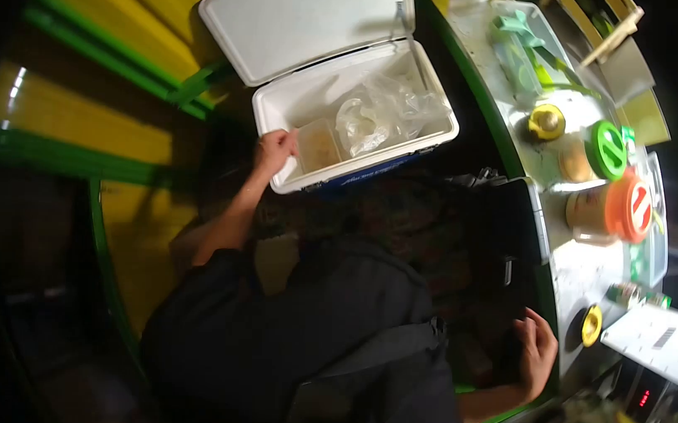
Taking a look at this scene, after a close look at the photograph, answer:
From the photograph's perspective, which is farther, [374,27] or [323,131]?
[323,131]

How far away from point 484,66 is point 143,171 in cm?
155.9

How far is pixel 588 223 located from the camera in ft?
1.171

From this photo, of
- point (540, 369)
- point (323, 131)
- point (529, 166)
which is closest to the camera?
point (540, 369)

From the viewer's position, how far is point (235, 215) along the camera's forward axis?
0.456 metres

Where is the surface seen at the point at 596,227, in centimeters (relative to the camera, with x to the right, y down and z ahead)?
(52.6, 4.5, 33.1)

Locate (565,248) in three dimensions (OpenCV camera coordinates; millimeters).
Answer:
(546, 103, 442)

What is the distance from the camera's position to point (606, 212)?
29.2 centimetres

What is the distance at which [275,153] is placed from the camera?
52.2 centimetres

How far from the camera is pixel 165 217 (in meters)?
1.232

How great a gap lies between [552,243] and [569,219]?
72mm

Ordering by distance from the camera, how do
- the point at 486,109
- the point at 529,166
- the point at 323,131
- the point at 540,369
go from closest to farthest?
the point at 540,369 → the point at 529,166 → the point at 486,109 → the point at 323,131

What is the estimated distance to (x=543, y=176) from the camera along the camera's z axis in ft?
1.512

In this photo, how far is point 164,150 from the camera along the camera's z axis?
1284mm

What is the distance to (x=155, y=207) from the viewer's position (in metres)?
1.150

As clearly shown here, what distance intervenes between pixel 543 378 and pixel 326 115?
2.974 feet

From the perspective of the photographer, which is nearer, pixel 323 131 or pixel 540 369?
pixel 540 369

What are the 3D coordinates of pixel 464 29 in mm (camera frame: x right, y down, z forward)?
(315, -479, 492)

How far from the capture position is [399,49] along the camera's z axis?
0.594 m

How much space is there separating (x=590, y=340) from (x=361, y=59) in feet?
3.367

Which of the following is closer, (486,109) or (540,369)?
(540,369)

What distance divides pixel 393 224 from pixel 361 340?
47.62 inches

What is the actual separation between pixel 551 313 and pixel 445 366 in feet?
1.600
